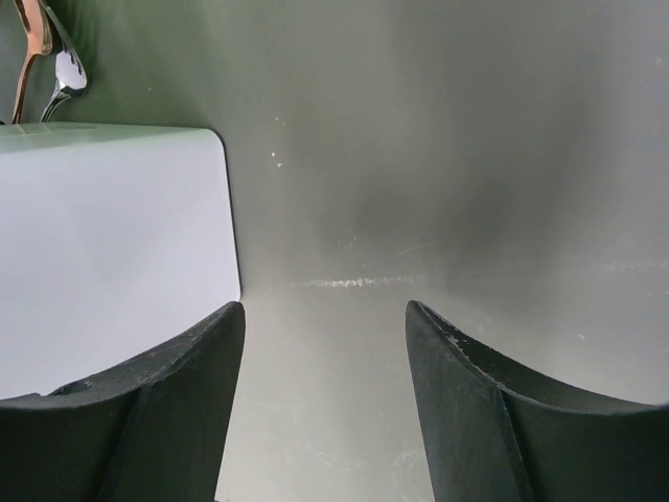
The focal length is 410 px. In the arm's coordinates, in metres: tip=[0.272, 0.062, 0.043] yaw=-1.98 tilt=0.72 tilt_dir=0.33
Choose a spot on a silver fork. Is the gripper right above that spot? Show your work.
Silver fork: at (70, 73)
Spot straight below the gripper: (364, 278)
Offset right in the image ~ -0.174 m
Offset up in the image ~ 0.085 m
Image right, in the arm's axes = (cos(yaw), sin(yaw)) = (cos(-1.98), sin(-1.98)) = (-0.398, -0.917)
Image up, in the arm's axes = (-sin(yaw), cos(yaw)) = (0.917, -0.398)
Move = offset right * image right + offset up * image up = -0.174 * (-0.398, -0.917) + 0.085 * (0.917, -0.398) = (0.147, 0.126) m
Goal = tip + move = (0.272, 0.062) + (0.147, 0.126) = (0.419, 0.188) m
Length of the move = sqrt(0.147**2 + 0.126**2) = 0.194 m
Lined up (within 0.02 m)? 0.194 >= 0.02, so no
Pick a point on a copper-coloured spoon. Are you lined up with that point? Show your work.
Copper-coloured spoon: at (38, 30)
Spot straight below the gripper: (364, 278)
Offset right in the image ~ -0.190 m
Offset up in the image ~ 0.105 m
Image right, in the arm's axes = (cos(yaw), sin(yaw)) = (cos(-1.98), sin(-1.98)) = (-0.398, -0.917)
Image up, in the arm's axes = (-sin(yaw), cos(yaw)) = (0.917, -0.398)
Move = offset right * image right + offset up * image up = -0.190 * (-0.398, -0.917) + 0.105 * (0.917, -0.398) = (0.172, 0.132) m
Goal = tip + move = (0.272, 0.062) + (0.172, 0.132) = (0.444, 0.194) m
Length of the move = sqrt(0.172**2 + 0.132**2) = 0.217 m
Lined up (within 0.02 m)? 0.217 >= 0.02, so no
